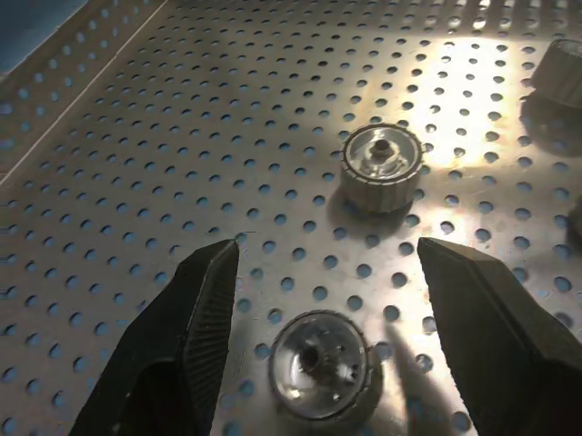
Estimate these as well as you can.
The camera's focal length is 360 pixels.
Q: quick check: the surface at (431, 106) or the surface at (424, 231) closer to cam?
A: the surface at (424, 231)
Q: Is it the surface at (535, 232) or the surface at (33, 159) that's closer to the camera?
A: the surface at (535, 232)
Q: distance from camera to the surface at (340, 325)?
A: approximately 11.9cm
Q: What distance separates the surface at (79, 294) from the camera?
A: approximately 17.1cm
Q: If I'm looking through this camera, how far away is the surface at (546, 187)?
A: approximately 16.1cm
Q: What is the true 3D distance from the surface at (535, 232) to the surface at (340, 325)?
A: approximately 9.8cm
